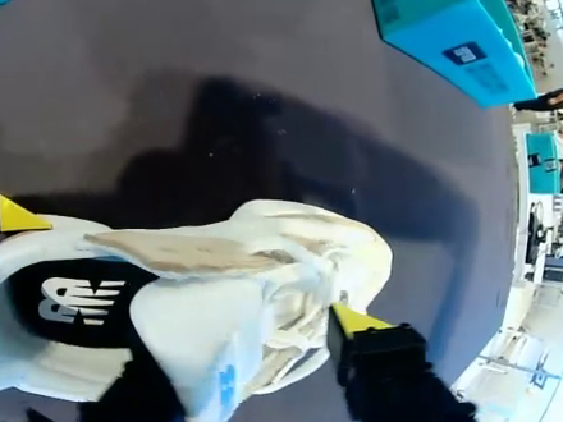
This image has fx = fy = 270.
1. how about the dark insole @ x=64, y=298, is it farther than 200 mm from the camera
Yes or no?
No
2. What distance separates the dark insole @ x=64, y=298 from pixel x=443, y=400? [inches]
7.0 in
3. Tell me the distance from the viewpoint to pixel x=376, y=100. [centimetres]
26.4 cm
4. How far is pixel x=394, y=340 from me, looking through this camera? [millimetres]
80 mm
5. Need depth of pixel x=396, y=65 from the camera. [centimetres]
28.1 cm
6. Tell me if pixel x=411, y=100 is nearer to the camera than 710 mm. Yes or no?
Yes
